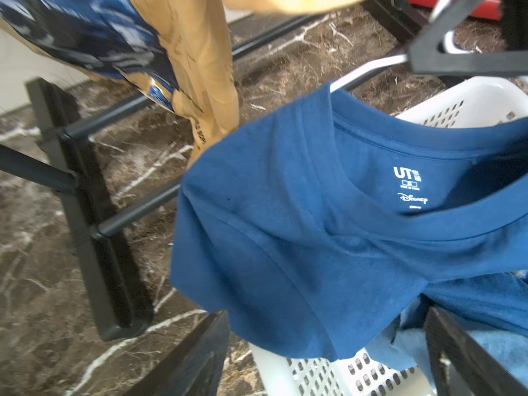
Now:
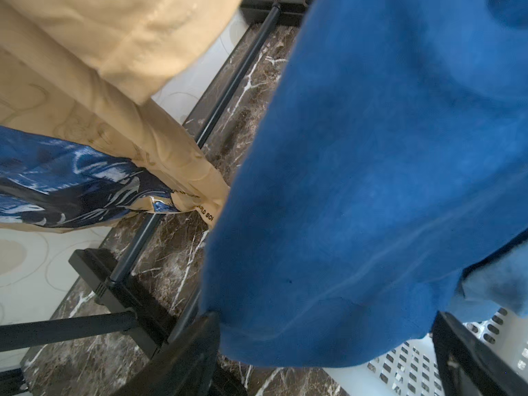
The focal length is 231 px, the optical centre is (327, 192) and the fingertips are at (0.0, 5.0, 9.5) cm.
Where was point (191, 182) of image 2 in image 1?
[211, 98]
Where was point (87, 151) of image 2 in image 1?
out of view
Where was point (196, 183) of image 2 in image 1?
[216, 103]
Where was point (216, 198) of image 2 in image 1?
[223, 127]
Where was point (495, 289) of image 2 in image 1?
[422, 352]
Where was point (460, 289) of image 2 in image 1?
[391, 335]
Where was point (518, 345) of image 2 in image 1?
out of view
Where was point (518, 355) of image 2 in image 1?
out of view
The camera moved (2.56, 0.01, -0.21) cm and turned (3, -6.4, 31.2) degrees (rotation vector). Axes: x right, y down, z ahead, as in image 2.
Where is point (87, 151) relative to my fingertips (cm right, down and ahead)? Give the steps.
Match in image 1: out of view, so can't triangulate
Depth ≈ 20.1 cm
Right of the camera ≈ -21.0 cm
Down from the camera ≈ -3.3 cm
From the fingertips = (right, down, depth) - fingertips = (-21.0, -3.3, 20.1) - (0.0, 5.0, 9.5) = (-21.0, -8.3, 10.6) cm
Is that point where the fingertips would close? no
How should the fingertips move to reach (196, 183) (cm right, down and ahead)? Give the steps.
Match in image 1: (216, 103)
Lens distortion: small, but non-square pixels can throw off triangulation
Depth ≈ 20.6 cm
Right of the camera = (x - centre x) · depth / focal length = (196 - 327) · 20.6 / 231 = -11.7 cm
Down from the camera = (y - centre y) · depth / focal length = (183 - 192) · 20.6 / 231 = -0.8 cm
From the fingertips = (right, down, depth) - fingertips = (-11.7, -0.8, 20.6) - (0.0, 5.0, 9.5) = (-11.7, -5.8, 11.1) cm
Is that point where the fingertips would close? no
